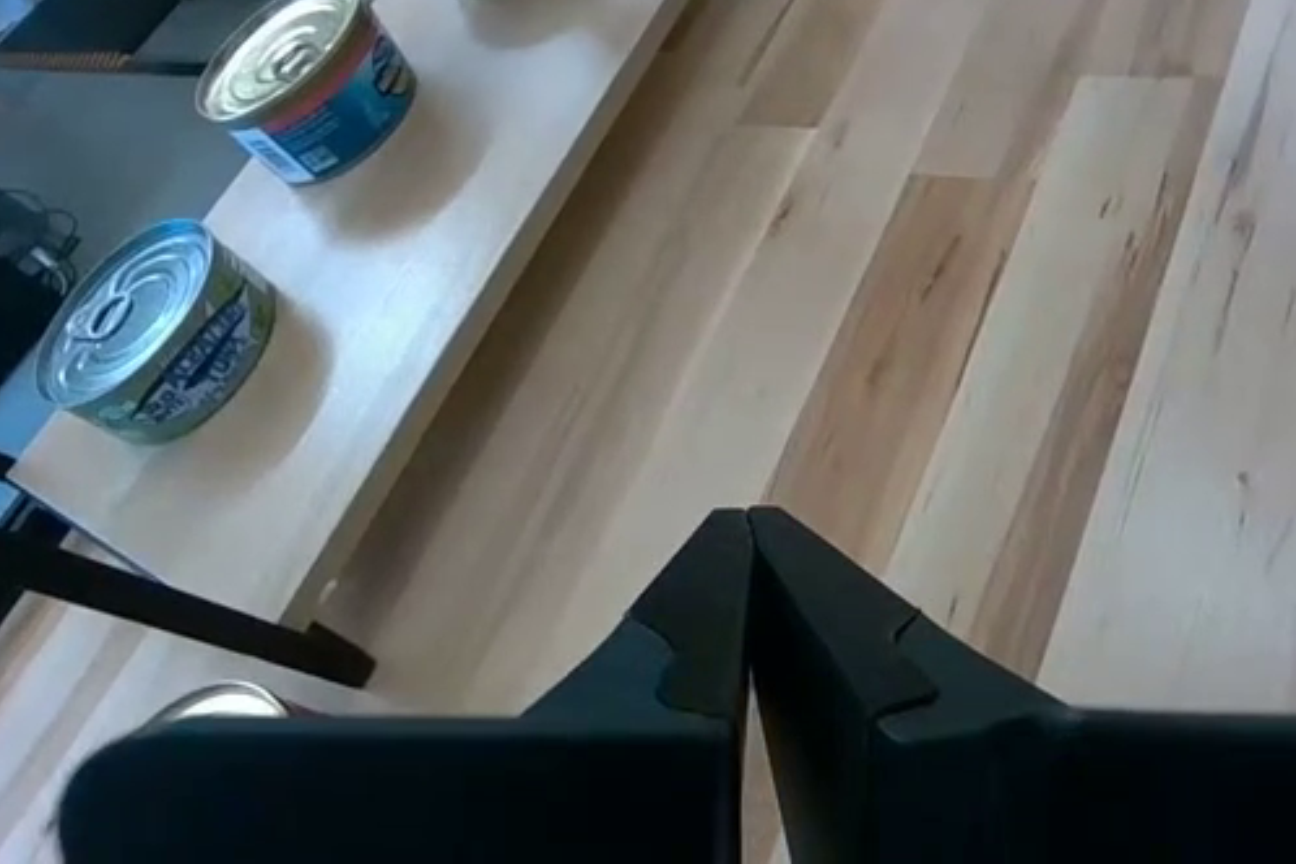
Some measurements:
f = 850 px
the green-label tuna tin at pixel (x=160, y=331) to the lid at pixel (x=282, y=45) straight line: 0.138 m
estimated width of the green-label tuna tin at pixel (x=160, y=331): 0.079 m
which farther the lid at pixel (x=282, y=45) vs the green-label tuna tin at pixel (x=160, y=331): the lid
